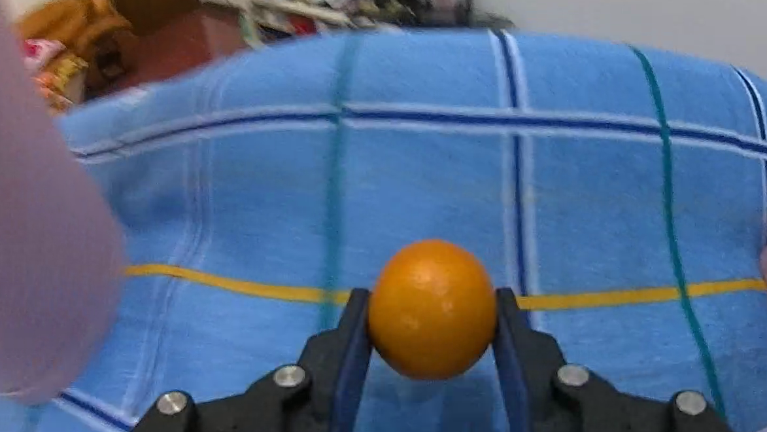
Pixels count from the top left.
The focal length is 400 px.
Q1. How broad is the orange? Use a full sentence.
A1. A grasp on the orange requires a jaw opening of about 3.4cm.

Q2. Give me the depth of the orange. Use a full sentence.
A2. In this image, the depth of the orange is roughly 9.5cm.

